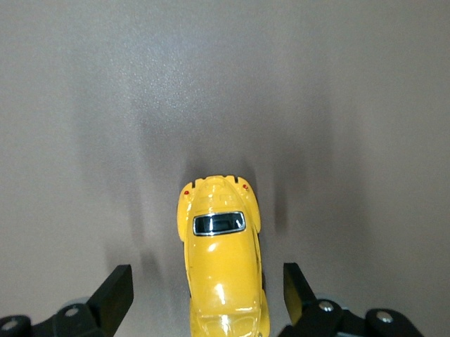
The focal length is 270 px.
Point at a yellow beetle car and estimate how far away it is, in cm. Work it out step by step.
Location: (218, 214)
Edge pixels: (185, 261), (260, 254)
Apparent span = sqrt((260 - 185)^2 + (261 - 254)^2) = 75 px
Physical span: about 4.0 cm
Depth = focal length * physical span / apparent span = 270 * 4.0 / 75 = 14.4 cm
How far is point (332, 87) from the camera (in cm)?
16.3
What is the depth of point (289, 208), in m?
0.171
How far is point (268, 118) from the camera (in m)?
0.163
